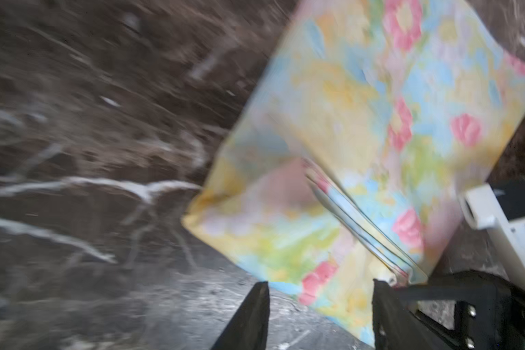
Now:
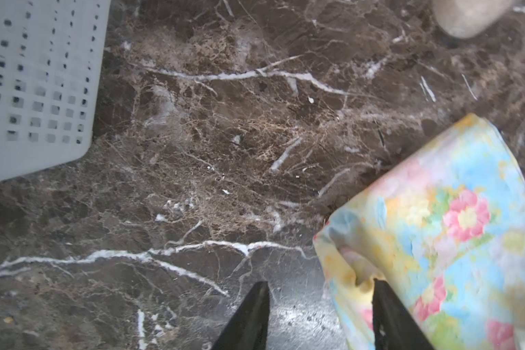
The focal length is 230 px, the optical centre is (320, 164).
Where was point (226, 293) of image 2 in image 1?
[110, 257]
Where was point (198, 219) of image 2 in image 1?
[54, 141]
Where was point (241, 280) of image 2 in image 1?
[137, 238]
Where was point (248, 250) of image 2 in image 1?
[149, 194]
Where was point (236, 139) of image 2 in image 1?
[130, 20]
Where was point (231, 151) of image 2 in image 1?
[122, 38]
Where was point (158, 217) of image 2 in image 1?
out of view
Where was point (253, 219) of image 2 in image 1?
[160, 148]
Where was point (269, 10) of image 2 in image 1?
out of view
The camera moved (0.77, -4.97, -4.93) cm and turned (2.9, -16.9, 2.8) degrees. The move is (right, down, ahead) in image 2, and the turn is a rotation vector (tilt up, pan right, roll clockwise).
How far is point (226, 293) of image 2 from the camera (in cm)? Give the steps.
In image 1: (110, 257)
Lens distortion: small, but non-square pixels can throw off triangulation
Estimated depth ~ 23.1 cm
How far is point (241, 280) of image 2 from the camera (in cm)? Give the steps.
In image 1: (137, 238)
Lens distortion: small, but non-square pixels can throw off triangulation
Estimated depth ~ 23.1 cm
